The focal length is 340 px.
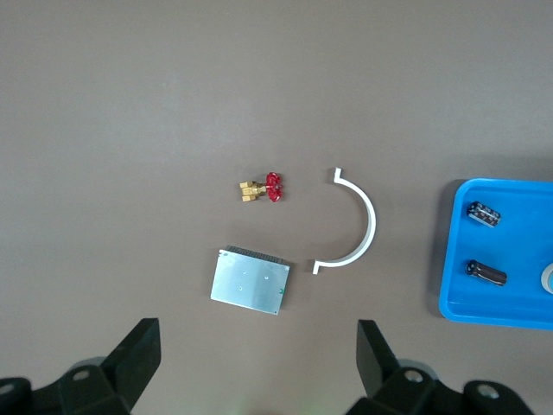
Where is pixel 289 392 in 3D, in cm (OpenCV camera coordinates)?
(2.2, 37.2, 68.2)

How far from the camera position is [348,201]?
2.015 ft

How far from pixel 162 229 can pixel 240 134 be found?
237 millimetres

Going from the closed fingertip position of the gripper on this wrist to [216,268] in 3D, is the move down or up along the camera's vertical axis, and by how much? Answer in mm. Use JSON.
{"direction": "down", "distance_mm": 49}

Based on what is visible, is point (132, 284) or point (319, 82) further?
point (132, 284)

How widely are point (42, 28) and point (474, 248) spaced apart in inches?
34.68

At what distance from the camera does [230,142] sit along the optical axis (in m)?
0.61

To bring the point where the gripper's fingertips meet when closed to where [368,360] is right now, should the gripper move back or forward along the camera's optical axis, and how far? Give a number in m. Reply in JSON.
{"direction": "back", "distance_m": 0.034}

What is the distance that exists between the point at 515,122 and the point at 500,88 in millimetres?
64

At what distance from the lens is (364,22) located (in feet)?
1.86

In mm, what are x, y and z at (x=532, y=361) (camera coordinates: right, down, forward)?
(489, 290, 641)

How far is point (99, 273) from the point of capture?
0.67 m

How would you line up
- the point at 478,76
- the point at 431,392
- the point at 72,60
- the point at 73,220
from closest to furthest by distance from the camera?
the point at 431,392 → the point at 478,76 → the point at 72,60 → the point at 73,220

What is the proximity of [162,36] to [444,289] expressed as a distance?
2.214 feet

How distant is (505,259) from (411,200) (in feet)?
0.68

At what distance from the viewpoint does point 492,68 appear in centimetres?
56.5

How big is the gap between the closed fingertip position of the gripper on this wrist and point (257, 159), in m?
0.48

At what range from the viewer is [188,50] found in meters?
0.59

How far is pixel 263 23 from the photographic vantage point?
57.6 centimetres

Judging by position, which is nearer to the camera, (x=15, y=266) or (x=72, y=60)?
(x=72, y=60)

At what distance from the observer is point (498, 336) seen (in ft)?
2.09

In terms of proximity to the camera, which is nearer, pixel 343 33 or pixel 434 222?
pixel 343 33

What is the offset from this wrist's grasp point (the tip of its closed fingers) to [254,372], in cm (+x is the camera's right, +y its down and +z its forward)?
(-4.0, 26.6, 51.5)

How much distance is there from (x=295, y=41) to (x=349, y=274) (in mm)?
432

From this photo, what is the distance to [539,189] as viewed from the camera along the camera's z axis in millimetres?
560

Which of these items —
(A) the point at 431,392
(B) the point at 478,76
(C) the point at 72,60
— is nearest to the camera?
(A) the point at 431,392

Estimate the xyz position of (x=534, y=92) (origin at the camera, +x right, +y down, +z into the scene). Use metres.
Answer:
(0.435, -0.203, 0.567)
